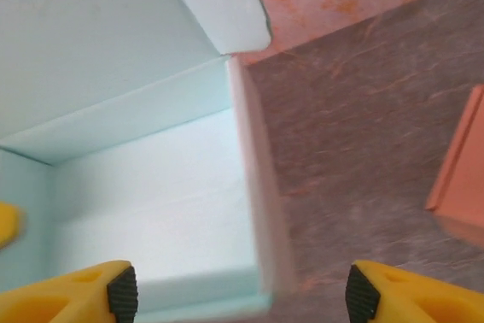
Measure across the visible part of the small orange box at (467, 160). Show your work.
True size ≈ 9.8 cm
Endpoints: (467, 100), (467, 240)
Size in pixels = 240 - 100 = 140 px
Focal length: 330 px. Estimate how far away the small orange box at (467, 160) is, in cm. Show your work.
Depth = focal length · true size / size in pixels = 330 · 9.8 / 140 = 23.1 cm
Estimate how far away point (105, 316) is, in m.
0.075
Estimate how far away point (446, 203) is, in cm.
21.3
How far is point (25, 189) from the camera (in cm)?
19.7
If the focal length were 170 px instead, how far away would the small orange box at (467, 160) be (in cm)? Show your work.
Depth = focal length · true size / size in pixels = 170 · 9.8 / 140 = 11.9 cm
